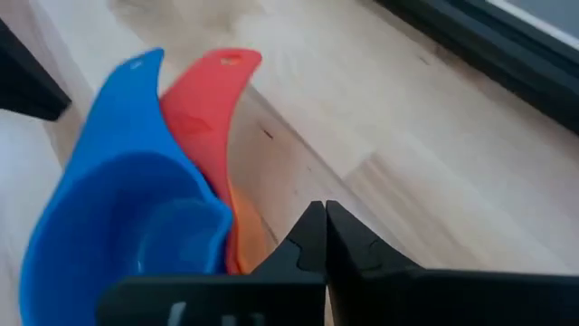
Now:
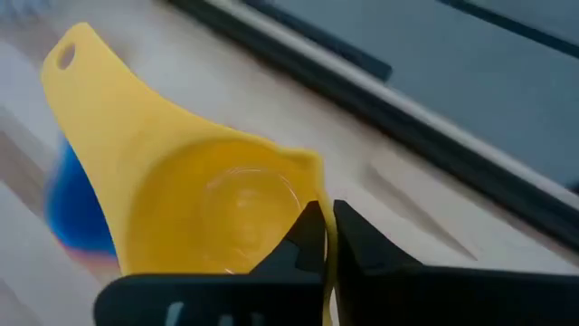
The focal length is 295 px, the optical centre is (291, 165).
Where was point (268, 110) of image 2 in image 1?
[462, 149]
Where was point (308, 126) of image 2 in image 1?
[544, 194]
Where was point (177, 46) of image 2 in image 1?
[315, 25]
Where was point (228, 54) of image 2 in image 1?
[395, 43]
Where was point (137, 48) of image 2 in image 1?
[259, 24]
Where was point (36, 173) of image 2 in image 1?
hidden
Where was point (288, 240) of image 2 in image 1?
on the gripper
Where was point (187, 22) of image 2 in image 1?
out of view
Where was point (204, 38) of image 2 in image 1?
[358, 15]
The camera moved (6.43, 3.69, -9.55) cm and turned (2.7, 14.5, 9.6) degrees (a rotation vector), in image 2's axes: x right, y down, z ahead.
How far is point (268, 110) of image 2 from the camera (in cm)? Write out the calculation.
Same point in image 1: (462, 149)
Lens distortion: small
Corrected for the turn = (462, 149) rotated by (-2.7, -14.5, -9.6) degrees = (370, 144)
Disparity in x = 370 - 268 = 102 px
Pixels from centre = 370 - 291 = 79 px
Depth = (focal length · move right - pixels from centre · move ahead) / disparity = (295 · 6.43 - 79 · (-9.55)) / 102 = (1896.85 - (-754.45)) / 102 = 2651.3 / 102 = 26.0 cm
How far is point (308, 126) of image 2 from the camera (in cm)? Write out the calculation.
Same point in image 1: (544, 194)
Lens distortion: small
Corrected for the turn = (544, 194) rotated by (-2.7, -14.5, -9.6) degrees = (438, 172)
Disparity in x = 438 - 308 = 130 px
Pixels from centre = 438 - 291 = 147 px
Depth = (focal length · move right - pixels from centre · move ahead) / disparity = (295 · 6.43 - 147 · (-9.55)) / 130 = (1896.85 - (-1403.85)) / 130 = 3300.7 / 130 = 25.4 cm
